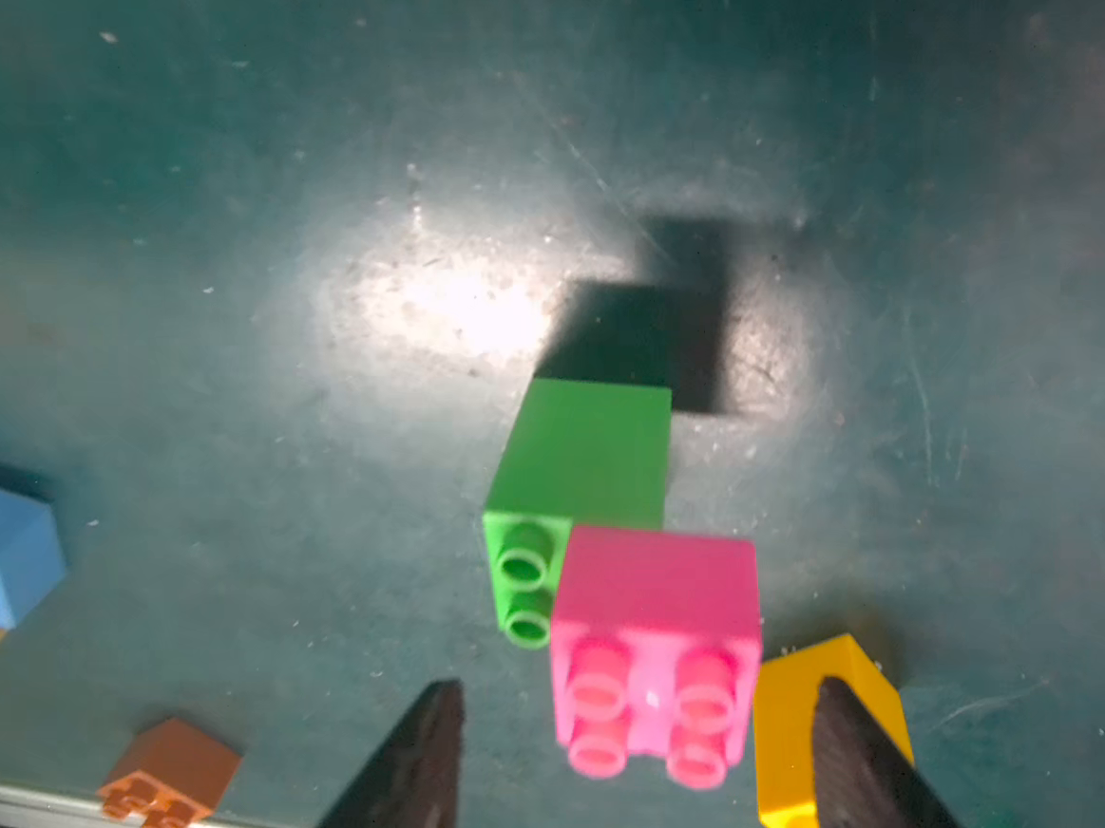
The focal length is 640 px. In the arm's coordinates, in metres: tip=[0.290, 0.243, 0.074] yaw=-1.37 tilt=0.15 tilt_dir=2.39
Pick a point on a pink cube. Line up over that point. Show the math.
Pink cube: pixel (655, 647)
Where the gripper would land: (625, 703)
Error right in the picture ~ 0.004 m
Error up in the picture ~ 0.008 m
Picture right, in the arm's axes = (cos(yaw), sin(yaw)) = (cos(-1.37), sin(-1.37)) = (0.199, -0.980)
Picture up, in the arm's axes = (-sin(yaw), cos(yaw)) = (0.980, 0.199)
Move = error right * picture right + error up * picture up = 0.004 * (0.199, -0.980) + 0.008 * (0.980, 0.199) = (0.009, -0.002) m
Goal = tip + move = (0.290, 0.243) + (0.009, -0.002) = (0.299, 0.241) m
Distance to move = sqrt(0.009**2 + (-0.002)**2) = 0.009 m
Lined up to begin with (within 0.02 m)? 0.009 < 0.02, so yes
